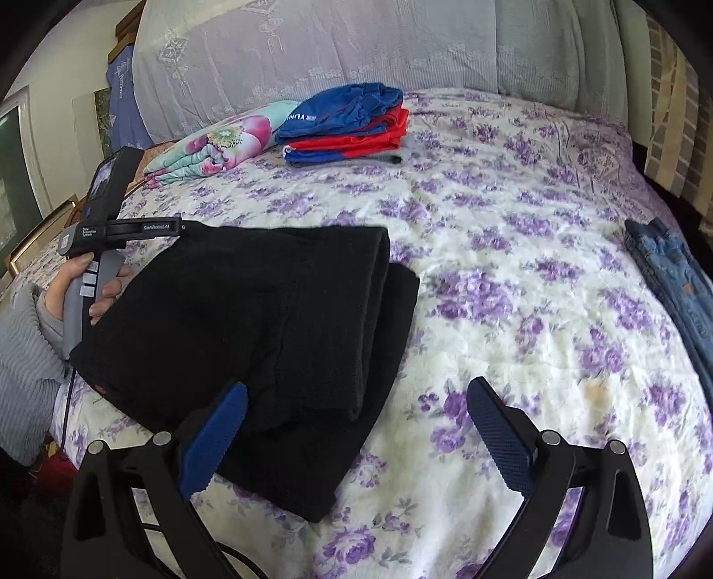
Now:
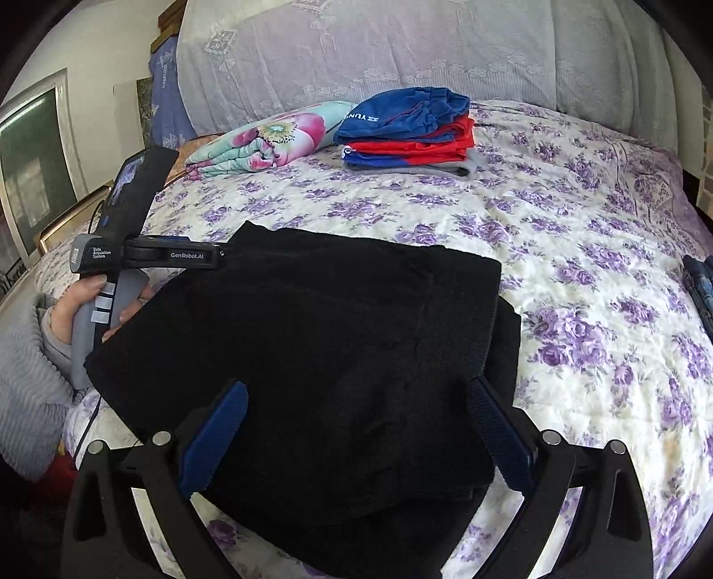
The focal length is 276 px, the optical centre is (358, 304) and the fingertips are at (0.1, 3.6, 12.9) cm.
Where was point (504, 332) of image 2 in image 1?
[403, 292]
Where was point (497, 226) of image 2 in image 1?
[417, 206]
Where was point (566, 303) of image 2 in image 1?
[472, 266]
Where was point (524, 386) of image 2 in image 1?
[420, 336]
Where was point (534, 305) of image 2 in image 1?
[439, 269]
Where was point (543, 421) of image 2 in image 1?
[436, 364]
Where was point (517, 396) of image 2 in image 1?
[412, 344]
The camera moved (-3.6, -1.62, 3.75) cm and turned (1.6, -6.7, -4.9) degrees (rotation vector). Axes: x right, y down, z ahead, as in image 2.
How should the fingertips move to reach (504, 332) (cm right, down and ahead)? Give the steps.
Same point in image 1: (403, 292)
Lens distortion: too large to triangulate
Depth by eye ≈ 14.4 cm
Right of the camera ≈ 8.5 cm
Down from the camera ≈ 1.6 cm
Offset = (right, down, depth) − fingertips = (8.5, 1.6, 14.4) − (0.1, 3.6, 12.9) = (8.4, -2.0, 1.5) cm
Between the fingers? no
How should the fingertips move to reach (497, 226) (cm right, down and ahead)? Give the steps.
Same point in image 1: (417, 206)
Lens distortion: too large to triangulate
Depth by eye ≈ 26.8 cm
Right of the camera ≈ 15.3 cm
Down from the camera ≈ -8.6 cm
Offset = (right, down, depth) − fingertips = (15.3, -8.6, 26.8) − (0.1, 3.6, 12.9) = (15.2, -12.2, 13.9) cm
Between the fingers? no
